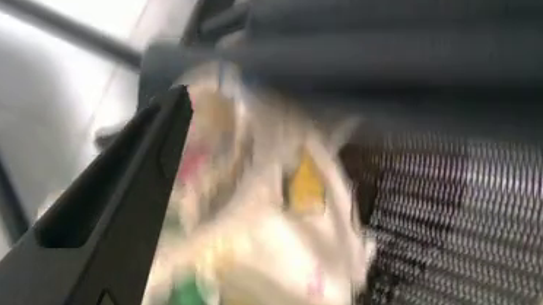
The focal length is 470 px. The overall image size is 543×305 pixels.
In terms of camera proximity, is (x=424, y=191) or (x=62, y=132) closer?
(x=62, y=132)

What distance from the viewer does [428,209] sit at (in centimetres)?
65.4

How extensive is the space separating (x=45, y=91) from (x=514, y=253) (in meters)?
0.553

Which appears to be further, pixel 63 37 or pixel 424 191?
pixel 424 191

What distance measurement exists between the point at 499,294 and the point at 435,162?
0.218 meters

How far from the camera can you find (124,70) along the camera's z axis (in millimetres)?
562

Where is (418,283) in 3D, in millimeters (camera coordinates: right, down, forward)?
(181, 161, 573)

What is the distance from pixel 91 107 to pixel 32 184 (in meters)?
0.100

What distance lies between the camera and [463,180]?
2.058 feet

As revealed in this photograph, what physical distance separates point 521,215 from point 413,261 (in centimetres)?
14.8

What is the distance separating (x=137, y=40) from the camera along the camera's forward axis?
56.7cm

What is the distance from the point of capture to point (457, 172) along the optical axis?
0.633 m

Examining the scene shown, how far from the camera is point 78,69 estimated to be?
1.782 ft

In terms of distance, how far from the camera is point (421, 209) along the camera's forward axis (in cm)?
66.3

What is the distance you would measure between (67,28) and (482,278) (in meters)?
0.541

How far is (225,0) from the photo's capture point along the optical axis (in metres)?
0.588

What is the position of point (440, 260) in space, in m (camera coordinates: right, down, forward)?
(0.213, 0.136, 0.583)

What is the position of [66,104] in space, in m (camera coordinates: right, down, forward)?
(-0.221, -0.054, 0.543)

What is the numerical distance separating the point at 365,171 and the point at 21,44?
474 mm

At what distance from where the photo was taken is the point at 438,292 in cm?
54.4
